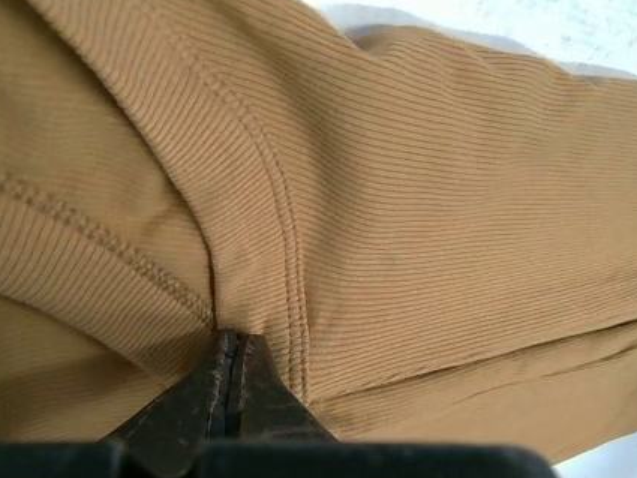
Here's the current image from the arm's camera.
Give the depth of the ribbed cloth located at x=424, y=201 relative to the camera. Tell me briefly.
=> Maybe 17.2 centimeters.
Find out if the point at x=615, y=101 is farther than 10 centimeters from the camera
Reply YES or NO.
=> YES
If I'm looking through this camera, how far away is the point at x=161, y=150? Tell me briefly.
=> It's about 12.1 centimeters away.
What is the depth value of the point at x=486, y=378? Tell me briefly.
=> That's 23.8 centimeters.
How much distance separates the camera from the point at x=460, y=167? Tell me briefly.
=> Maybe 17.8 centimeters.
